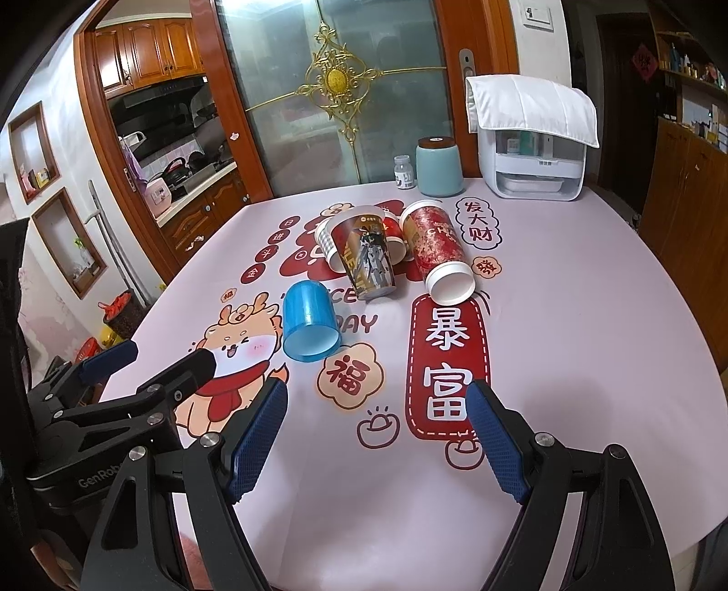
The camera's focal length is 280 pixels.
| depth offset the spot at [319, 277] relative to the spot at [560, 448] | 41 centimetres |
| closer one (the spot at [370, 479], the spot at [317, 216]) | The spot at [370, 479] |
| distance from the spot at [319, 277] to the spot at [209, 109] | 241 centimetres |
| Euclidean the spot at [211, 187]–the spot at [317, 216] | 141 centimetres |
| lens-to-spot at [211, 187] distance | 150 centimetres |
